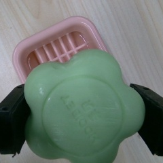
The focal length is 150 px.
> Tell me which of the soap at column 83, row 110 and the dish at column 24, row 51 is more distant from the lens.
dish
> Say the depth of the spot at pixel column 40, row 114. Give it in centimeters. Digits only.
6.9
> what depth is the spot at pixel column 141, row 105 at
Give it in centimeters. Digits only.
7.8
